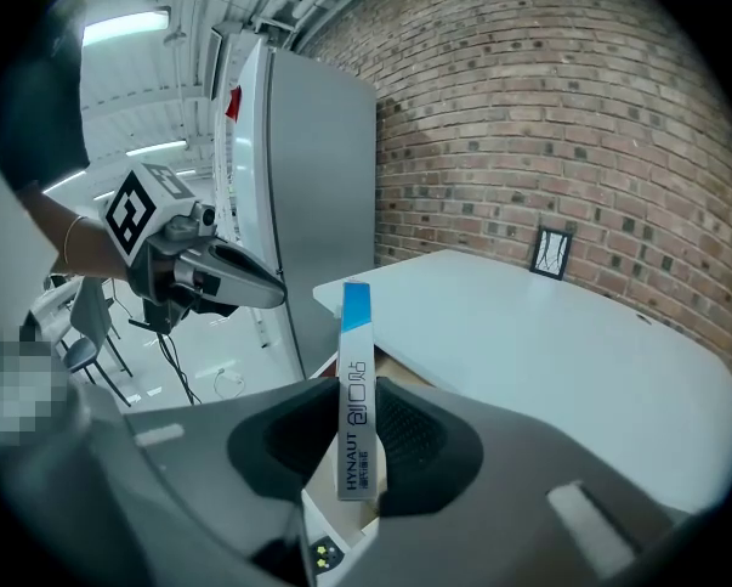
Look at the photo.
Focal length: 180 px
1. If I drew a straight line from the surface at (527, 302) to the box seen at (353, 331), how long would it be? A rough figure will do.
About 390 mm.
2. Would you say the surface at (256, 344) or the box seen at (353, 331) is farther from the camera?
The surface at (256, 344).
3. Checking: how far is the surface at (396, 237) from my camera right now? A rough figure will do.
About 895 mm.
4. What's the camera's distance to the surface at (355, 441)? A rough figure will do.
About 95 mm.
